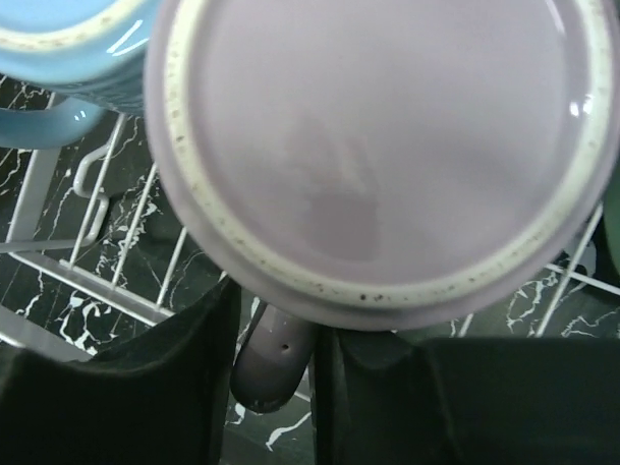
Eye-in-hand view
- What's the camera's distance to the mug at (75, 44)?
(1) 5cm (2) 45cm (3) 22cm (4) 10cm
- (4)
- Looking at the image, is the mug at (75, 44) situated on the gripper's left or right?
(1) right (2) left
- (2)
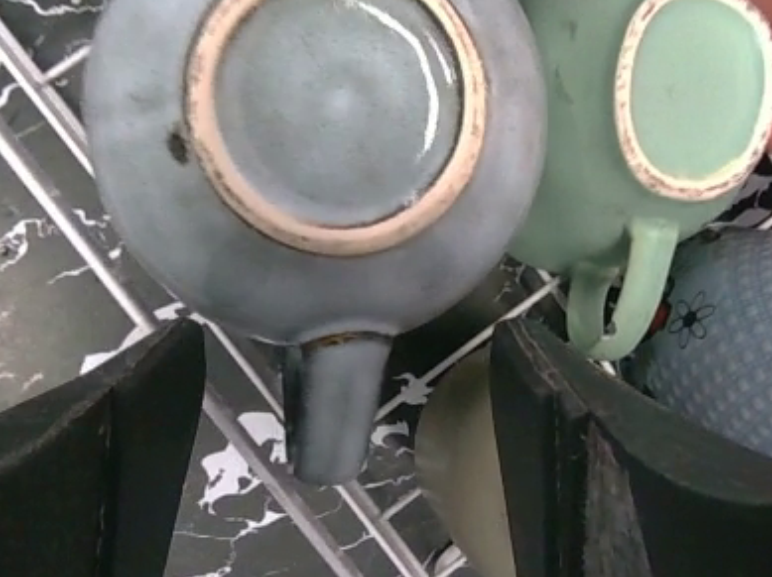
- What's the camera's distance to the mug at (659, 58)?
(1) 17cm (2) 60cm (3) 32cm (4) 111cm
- (1)
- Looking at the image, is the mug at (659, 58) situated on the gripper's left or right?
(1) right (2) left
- (1)
